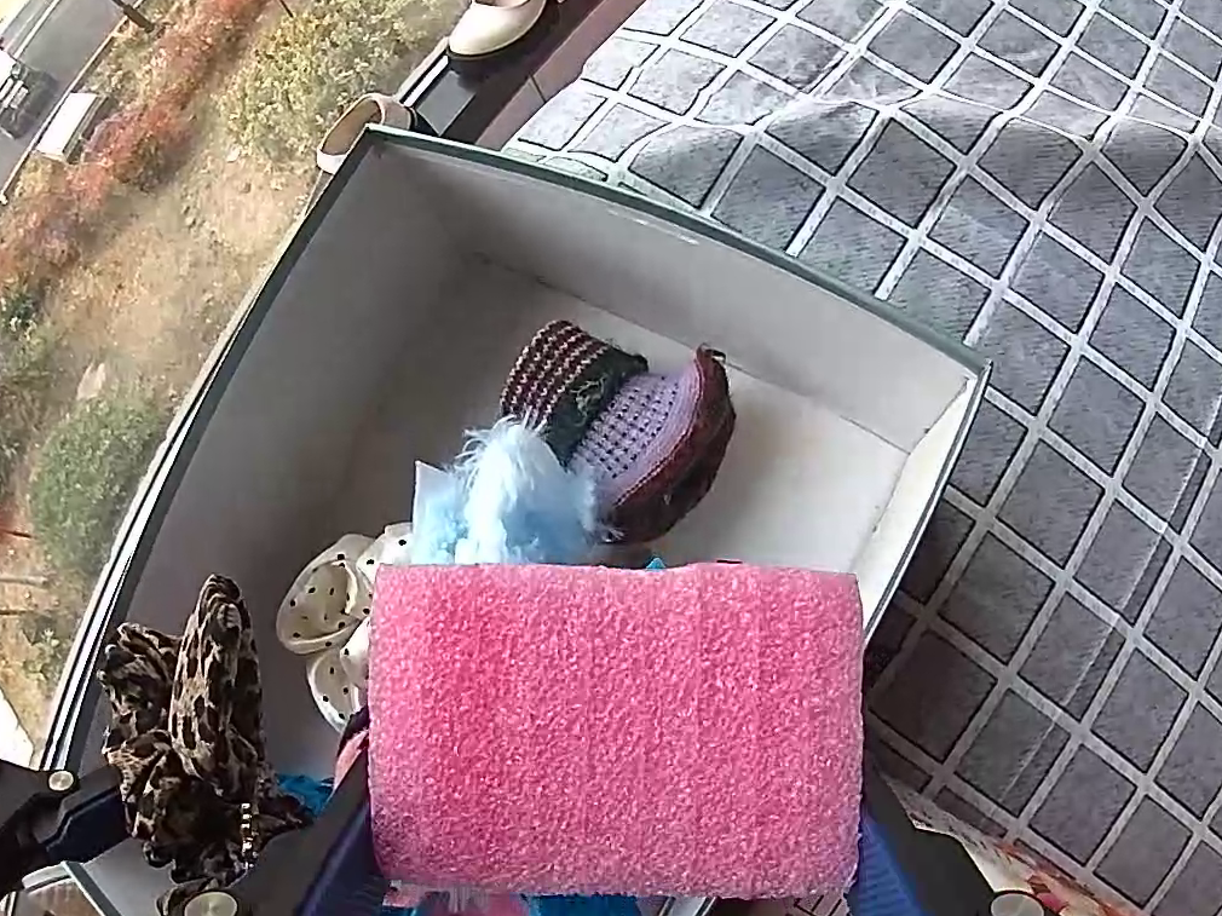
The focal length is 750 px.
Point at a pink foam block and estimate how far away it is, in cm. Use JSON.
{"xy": [616, 727], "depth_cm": 9.8}
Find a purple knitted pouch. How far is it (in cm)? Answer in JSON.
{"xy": [644, 431], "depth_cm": 22.9}
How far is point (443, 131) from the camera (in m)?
0.719
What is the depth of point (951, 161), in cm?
24.8
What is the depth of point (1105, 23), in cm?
24.0
